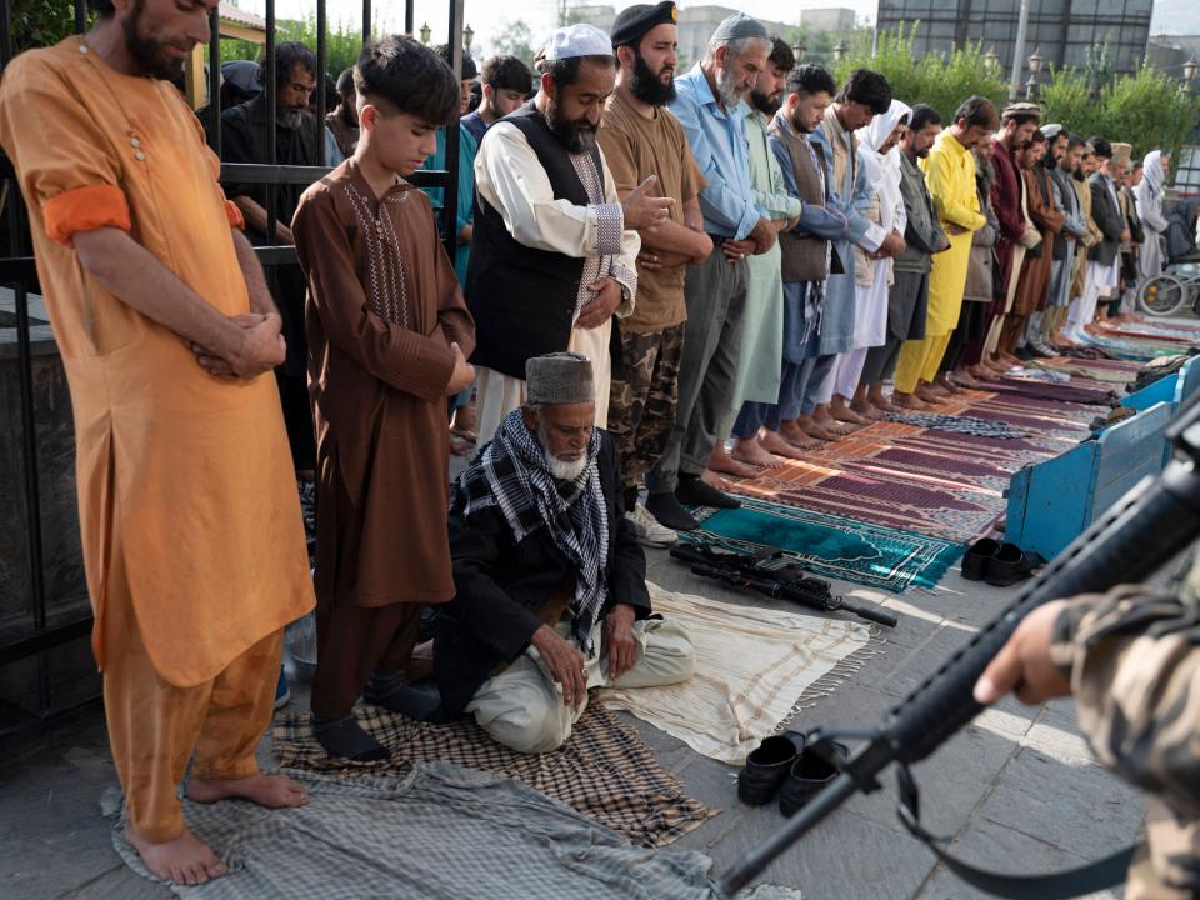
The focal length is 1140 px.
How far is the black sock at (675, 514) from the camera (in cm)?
504.3
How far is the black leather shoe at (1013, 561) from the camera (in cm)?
455.5
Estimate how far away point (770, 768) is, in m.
2.859
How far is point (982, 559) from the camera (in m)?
4.598
